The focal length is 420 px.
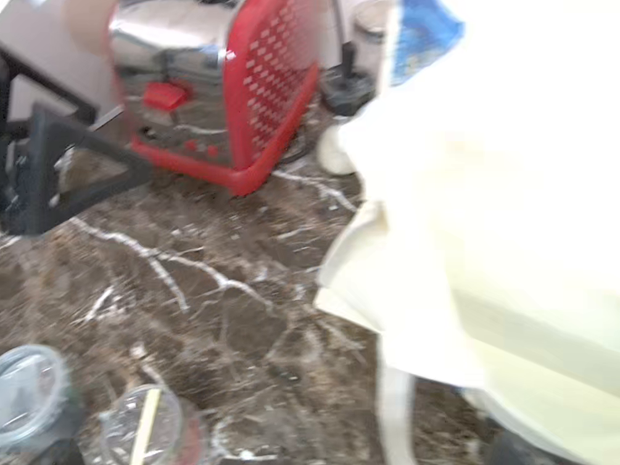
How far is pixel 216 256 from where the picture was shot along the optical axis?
45.7 cm

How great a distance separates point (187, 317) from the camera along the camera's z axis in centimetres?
41.3

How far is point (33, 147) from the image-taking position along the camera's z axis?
203 millimetres

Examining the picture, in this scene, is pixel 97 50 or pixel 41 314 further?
pixel 97 50

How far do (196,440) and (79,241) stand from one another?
0.876ft

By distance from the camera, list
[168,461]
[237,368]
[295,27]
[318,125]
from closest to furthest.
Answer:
[168,461], [237,368], [295,27], [318,125]

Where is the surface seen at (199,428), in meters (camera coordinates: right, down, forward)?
(-0.092, 0.152, 0.342)

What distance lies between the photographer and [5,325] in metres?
0.401

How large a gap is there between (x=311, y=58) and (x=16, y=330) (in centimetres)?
47.0

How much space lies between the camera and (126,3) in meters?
0.411

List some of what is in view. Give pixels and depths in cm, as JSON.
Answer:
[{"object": "red-labelled jar", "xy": [153, 444], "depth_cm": 28.4}]

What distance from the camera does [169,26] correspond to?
1.310ft

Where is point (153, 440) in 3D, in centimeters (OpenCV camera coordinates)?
(-11.0, 13.5, 28.6)

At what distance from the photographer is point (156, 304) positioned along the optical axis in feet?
1.379

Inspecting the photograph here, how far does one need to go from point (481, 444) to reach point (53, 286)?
436 mm

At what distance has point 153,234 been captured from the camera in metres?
0.474

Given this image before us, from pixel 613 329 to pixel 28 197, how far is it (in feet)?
1.549

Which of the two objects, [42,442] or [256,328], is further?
[256,328]
